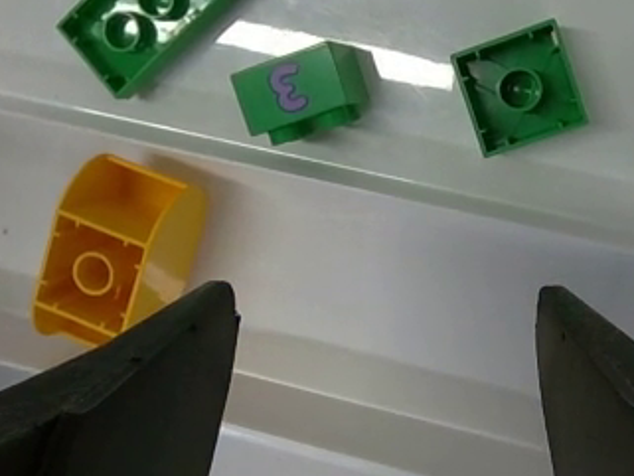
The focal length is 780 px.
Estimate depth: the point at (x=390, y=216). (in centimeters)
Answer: Its depth is about 25.6 centimeters.
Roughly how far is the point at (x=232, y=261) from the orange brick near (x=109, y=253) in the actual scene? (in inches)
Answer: Estimated: 1.8 inches.
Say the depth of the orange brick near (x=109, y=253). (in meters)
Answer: Roughly 0.240 meters.
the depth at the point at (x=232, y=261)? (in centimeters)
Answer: 27.4 centimeters, roughly.
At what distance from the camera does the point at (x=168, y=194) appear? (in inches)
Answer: It's 9.8 inches away.
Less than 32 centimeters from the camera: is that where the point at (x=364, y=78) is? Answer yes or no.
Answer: yes
